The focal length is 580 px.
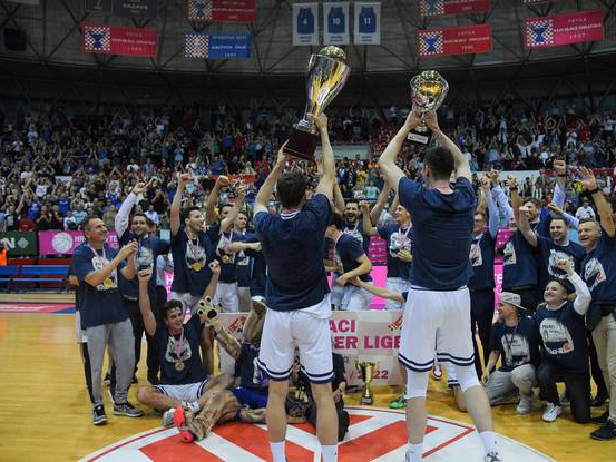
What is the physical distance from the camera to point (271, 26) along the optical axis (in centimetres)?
2379

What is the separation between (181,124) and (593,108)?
17538 millimetres

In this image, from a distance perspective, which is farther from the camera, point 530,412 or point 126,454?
point 530,412

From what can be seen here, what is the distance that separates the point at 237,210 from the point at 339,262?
48.4 inches

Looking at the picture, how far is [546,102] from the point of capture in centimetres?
2512

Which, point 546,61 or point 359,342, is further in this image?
point 546,61

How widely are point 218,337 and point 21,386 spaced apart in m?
2.80

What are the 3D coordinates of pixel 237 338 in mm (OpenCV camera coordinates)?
(-745, 1147, 6221)

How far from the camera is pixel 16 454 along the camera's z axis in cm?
472

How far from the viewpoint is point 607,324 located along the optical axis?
16.4 feet

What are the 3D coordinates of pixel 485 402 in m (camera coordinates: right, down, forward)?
(1.18, 1.14, 3.87)

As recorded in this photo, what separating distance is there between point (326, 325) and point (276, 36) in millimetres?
21974

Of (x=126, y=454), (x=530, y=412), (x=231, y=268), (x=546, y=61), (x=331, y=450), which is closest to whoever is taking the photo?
(x=331, y=450)

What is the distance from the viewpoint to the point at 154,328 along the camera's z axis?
5703mm

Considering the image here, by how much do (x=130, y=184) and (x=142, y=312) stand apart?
14.8 meters

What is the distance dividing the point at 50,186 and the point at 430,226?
1888cm

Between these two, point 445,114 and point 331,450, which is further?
point 445,114

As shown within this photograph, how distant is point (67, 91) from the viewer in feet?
85.2

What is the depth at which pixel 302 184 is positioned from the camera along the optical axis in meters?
3.84

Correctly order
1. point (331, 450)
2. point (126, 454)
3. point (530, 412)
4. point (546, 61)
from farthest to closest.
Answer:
1. point (546, 61)
2. point (530, 412)
3. point (126, 454)
4. point (331, 450)

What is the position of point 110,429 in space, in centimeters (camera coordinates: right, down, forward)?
(-177, 178, 528)

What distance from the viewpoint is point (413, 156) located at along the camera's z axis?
20.7 metres

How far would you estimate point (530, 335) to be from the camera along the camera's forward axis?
564 cm
